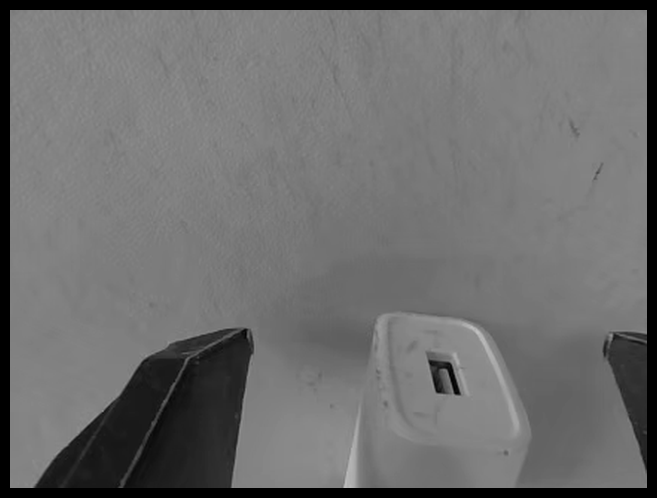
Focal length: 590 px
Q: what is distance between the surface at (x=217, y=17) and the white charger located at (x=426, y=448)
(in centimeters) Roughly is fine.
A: around 7 cm
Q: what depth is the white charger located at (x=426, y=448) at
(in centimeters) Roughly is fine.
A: around 8 cm
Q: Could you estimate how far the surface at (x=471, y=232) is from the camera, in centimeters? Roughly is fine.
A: around 11 cm
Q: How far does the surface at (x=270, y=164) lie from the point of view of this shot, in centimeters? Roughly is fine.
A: around 10 cm
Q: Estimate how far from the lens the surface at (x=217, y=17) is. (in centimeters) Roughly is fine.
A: around 10 cm
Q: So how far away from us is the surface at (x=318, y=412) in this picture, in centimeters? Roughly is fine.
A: around 12 cm
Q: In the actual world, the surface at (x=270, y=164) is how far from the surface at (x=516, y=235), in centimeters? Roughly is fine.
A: around 5 cm
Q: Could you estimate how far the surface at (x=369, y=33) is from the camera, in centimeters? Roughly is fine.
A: around 10 cm
